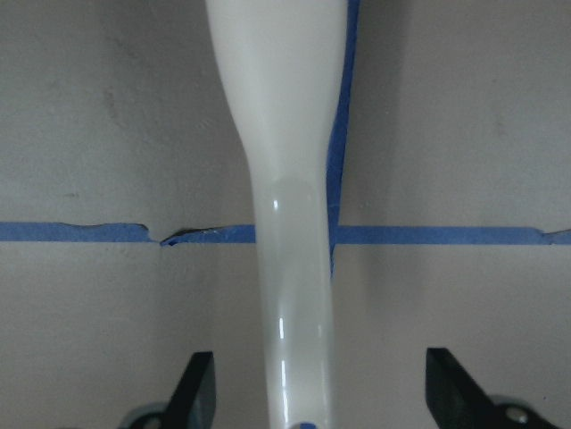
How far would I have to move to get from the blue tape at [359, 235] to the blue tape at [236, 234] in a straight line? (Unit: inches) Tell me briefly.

Estimated: 2.3 inches.

